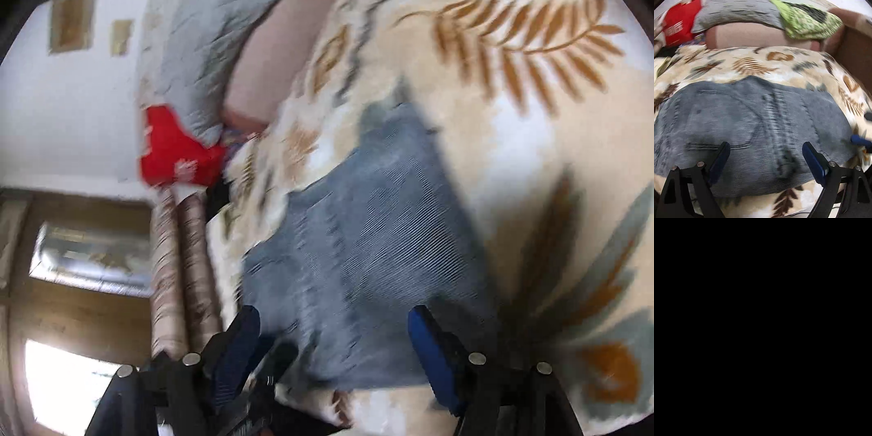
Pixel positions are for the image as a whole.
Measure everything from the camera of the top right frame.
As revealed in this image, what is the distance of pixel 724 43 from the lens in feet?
1.66

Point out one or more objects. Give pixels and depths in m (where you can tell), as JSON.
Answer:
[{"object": "red bag", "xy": [677, 28]}, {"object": "leaf-patterned blanket", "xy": [749, 65], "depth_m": 0.336}, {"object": "pink cushion", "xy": [759, 36], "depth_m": 0.508}, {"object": "grey quilted pillow", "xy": [739, 13]}, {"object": "brown box wall", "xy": [866, 63]}]

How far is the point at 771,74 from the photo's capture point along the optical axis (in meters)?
0.30

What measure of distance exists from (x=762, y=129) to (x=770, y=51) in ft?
1.44

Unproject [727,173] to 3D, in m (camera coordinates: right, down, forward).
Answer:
(-0.045, 0.079, 0.105)

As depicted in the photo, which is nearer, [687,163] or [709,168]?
[709,168]

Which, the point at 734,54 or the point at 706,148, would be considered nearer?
the point at 706,148

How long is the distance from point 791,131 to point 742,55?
1.246 ft

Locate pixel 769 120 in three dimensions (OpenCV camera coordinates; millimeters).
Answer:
(11, 20, 176)

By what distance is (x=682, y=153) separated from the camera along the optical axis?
0.332 feet

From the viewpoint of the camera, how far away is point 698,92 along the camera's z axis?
16.8 cm

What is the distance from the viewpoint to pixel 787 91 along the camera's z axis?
22.1 centimetres

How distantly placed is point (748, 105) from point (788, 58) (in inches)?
13.01

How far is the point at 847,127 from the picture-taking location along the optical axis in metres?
0.18

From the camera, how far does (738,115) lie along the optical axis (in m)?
0.17

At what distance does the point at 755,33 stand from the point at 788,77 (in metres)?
0.43

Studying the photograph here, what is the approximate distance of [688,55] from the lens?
370 mm

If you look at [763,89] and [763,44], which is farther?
[763,44]
